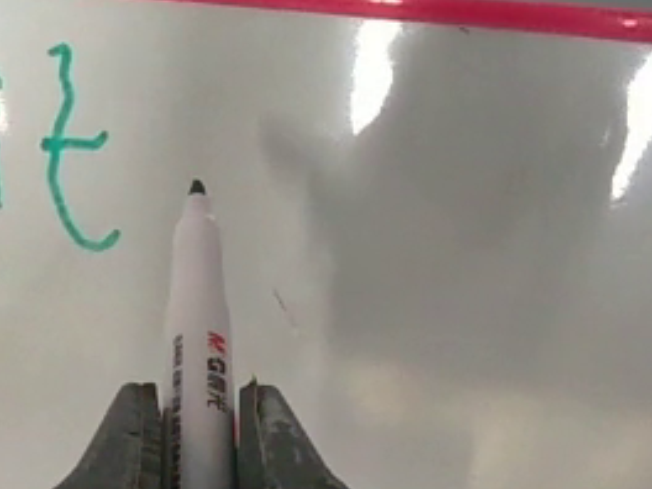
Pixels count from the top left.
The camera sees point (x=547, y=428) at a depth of 0.227 meters.
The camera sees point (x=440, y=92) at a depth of 0.214 meters.
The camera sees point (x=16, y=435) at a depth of 0.251 meters.
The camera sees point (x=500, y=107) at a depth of 0.213 meters.
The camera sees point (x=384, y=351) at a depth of 0.229 meters.
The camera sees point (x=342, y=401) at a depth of 0.234 meters.
